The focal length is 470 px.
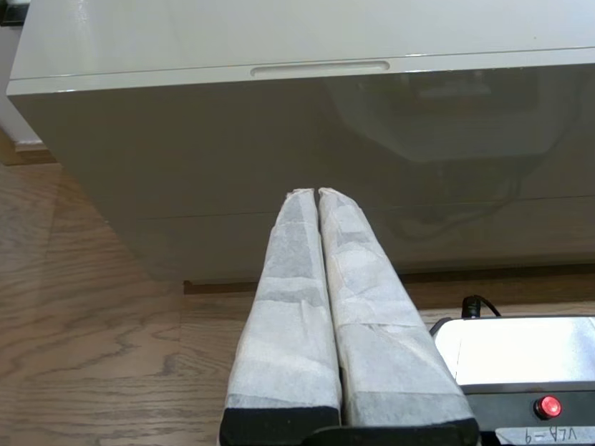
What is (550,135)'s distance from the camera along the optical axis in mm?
520

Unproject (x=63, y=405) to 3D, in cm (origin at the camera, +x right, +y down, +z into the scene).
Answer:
(-44.2, 34.4, 84.5)

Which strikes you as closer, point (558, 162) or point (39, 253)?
point (558, 162)

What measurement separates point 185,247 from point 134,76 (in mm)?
360

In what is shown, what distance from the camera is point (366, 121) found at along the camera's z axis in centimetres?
47.5

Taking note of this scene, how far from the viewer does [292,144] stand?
1.642 ft

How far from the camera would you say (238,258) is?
2.575ft

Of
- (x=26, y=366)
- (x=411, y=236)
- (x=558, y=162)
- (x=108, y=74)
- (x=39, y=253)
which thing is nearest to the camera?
(x=108, y=74)

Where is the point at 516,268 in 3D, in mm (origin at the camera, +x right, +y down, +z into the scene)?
(449, 95, 977)

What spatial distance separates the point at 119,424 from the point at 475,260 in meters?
0.72

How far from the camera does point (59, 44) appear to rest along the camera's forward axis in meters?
0.43

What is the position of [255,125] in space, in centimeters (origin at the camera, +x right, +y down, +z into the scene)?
(-4.3, -9.7, 46.5)

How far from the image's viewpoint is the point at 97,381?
865 millimetres

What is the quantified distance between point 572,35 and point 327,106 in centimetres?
23.1

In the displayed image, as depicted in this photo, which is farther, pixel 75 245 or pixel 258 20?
pixel 75 245

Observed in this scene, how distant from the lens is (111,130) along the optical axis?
1.487 ft

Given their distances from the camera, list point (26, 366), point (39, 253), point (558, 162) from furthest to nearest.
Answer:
point (39, 253), point (26, 366), point (558, 162)

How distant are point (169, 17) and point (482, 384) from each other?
0.59 m

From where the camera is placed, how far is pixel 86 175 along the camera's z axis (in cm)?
51.9

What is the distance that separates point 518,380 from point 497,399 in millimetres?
39

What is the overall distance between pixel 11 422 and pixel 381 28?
91.2 cm

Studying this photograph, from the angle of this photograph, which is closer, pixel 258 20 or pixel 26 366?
pixel 258 20

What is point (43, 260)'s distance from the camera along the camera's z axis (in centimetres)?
97.4
